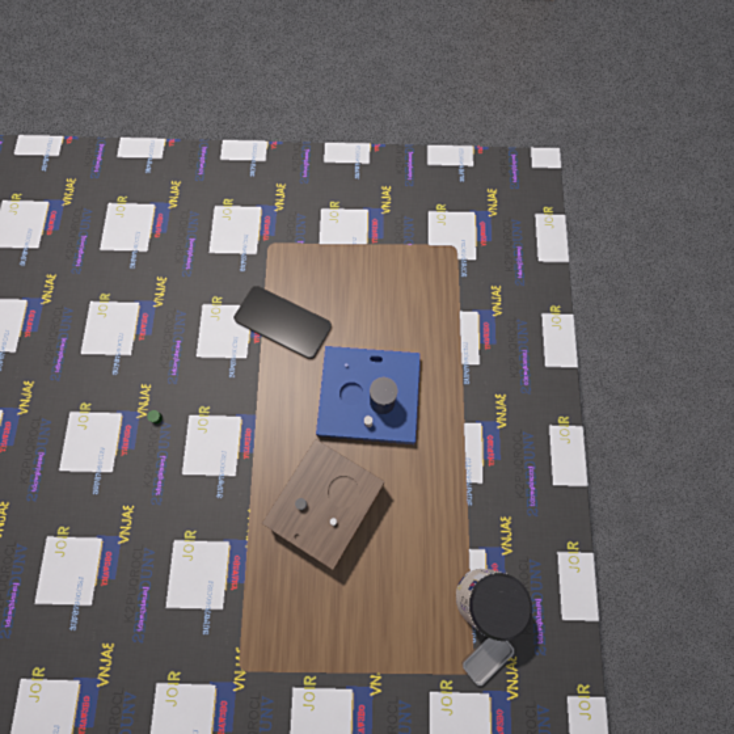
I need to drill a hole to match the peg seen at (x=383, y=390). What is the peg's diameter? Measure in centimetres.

3.7 centimeters.

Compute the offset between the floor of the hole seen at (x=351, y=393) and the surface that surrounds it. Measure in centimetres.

1.1 centimeters.

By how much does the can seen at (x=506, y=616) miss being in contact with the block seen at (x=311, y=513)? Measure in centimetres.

15.2 centimeters.

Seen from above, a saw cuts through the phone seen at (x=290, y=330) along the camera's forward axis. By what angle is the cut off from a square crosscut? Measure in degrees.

27°.

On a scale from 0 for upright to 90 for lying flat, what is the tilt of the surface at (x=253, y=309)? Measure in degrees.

90°.

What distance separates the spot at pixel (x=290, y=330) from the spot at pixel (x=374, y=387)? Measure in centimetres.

18.5 centimeters.

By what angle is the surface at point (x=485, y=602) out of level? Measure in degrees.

0°.

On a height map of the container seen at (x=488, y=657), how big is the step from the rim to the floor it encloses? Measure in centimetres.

1.0 centimeters.

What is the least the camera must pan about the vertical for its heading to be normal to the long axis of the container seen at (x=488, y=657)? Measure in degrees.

40°.

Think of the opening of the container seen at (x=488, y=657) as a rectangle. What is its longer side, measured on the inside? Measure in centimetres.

6.1 centimeters.

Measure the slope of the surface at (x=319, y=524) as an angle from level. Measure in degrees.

0°.

